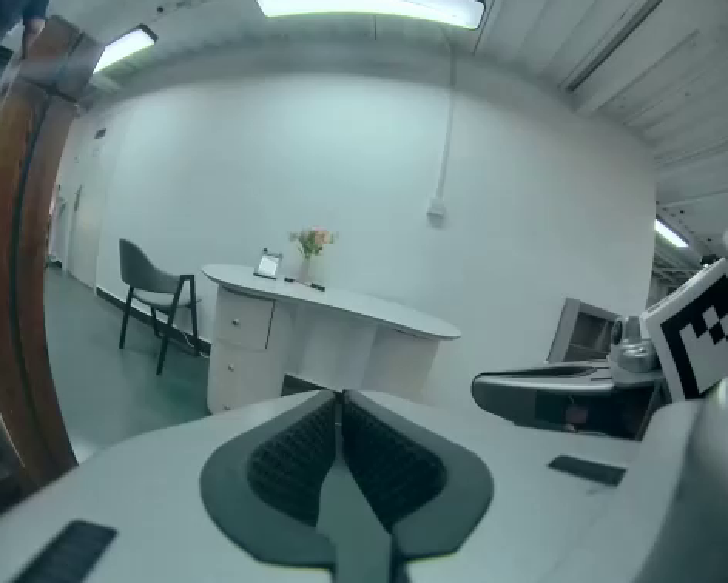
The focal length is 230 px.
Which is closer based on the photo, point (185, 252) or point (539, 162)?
point (539, 162)

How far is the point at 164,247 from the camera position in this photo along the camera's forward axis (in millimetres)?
1516

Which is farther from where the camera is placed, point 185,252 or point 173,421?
point 185,252

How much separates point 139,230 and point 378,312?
7.406ft

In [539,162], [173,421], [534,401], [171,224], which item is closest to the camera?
[534,401]

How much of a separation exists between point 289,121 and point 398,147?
795 millimetres

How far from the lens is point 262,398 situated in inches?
41.26

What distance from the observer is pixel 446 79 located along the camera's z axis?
4.081ft

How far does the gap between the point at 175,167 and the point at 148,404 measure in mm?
1829

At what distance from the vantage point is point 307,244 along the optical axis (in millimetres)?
1213

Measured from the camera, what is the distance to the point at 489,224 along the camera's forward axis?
4.349 ft

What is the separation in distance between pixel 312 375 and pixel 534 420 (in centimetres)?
151.5

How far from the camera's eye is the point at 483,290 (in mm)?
1365

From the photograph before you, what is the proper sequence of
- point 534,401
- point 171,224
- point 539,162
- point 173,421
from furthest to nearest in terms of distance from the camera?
point 171,224 > point 539,162 > point 173,421 > point 534,401

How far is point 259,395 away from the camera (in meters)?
1.031

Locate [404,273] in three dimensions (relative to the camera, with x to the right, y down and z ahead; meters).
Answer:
(0.245, -0.105, 1.390)

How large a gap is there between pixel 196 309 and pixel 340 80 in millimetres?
2014

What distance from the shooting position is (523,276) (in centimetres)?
133.8

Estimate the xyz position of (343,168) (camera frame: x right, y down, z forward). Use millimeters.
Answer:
(-121, -775, 1354)

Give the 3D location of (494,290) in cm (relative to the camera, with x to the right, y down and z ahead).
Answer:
(80.1, 0.2, 135.9)

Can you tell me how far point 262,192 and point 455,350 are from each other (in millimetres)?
1631

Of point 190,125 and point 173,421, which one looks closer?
point 173,421

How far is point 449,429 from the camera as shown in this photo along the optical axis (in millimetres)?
68
